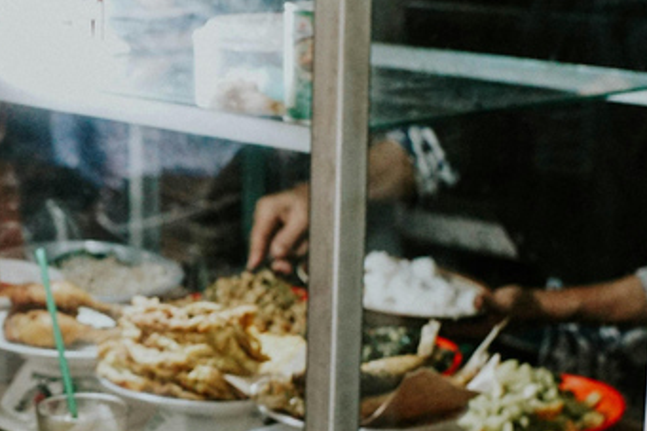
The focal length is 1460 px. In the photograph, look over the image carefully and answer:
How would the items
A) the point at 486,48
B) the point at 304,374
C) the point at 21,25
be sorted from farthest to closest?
the point at 486,48 → the point at 21,25 → the point at 304,374

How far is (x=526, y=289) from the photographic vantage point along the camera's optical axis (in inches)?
97.7

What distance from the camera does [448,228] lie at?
279cm

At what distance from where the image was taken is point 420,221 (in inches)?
104

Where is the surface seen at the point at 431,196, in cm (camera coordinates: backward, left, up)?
(-269, -20, 3)

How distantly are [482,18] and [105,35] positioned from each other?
30.1 inches

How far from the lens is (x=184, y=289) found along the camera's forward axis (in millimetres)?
2193

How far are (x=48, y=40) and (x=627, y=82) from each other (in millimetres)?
810

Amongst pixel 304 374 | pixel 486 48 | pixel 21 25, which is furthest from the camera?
pixel 486 48

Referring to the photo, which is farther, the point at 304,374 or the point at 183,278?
the point at 183,278

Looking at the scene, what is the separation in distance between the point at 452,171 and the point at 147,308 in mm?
896

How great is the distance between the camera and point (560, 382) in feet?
7.34

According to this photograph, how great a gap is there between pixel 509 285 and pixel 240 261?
670mm

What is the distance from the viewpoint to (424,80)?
6.30 feet

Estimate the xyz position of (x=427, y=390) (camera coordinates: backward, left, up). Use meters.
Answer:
(-1.81, -0.13, -0.22)

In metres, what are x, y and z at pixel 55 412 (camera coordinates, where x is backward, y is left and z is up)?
(-1.74, 0.32, -0.24)

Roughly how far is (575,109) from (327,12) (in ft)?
4.66

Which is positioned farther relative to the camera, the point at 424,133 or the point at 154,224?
the point at 424,133

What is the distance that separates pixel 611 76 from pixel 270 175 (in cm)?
51

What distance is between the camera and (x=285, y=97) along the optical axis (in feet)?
5.65

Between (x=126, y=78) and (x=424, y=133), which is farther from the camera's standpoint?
(x=424, y=133)

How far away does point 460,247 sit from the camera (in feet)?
9.24

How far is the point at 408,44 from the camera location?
2118mm
